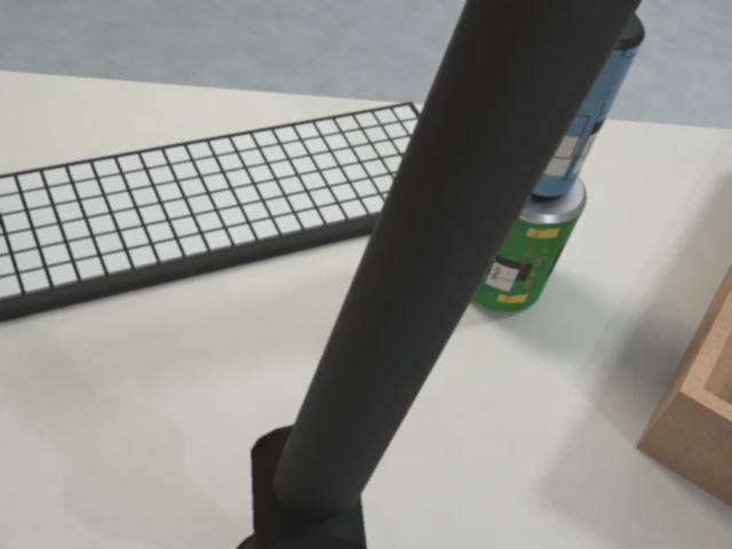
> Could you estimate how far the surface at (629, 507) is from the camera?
It's 636 mm away.
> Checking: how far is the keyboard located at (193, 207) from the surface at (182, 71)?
About 1396 mm apart.
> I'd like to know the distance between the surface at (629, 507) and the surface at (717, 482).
Roughly 64 mm in a straight line.
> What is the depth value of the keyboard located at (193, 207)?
About 719 mm from the camera.
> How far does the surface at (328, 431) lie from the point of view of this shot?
The depth is 373 mm.
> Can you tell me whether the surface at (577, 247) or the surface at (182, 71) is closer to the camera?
The surface at (577, 247) is in front.
